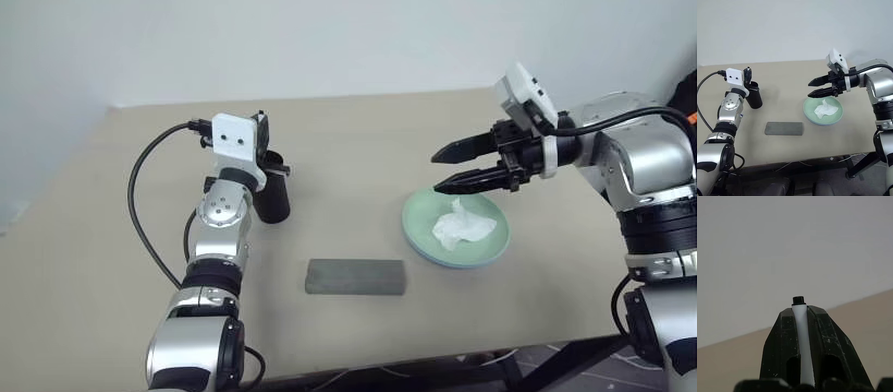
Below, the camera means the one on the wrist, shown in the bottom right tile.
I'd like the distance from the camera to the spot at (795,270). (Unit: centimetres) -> 59.6 cm
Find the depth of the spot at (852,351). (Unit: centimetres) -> 6.3 cm
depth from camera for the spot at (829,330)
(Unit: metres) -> 0.070 m
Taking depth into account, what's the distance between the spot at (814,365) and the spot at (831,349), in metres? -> 0.021 m
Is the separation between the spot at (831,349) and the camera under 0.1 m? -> yes
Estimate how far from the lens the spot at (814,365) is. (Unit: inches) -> 3.1 in
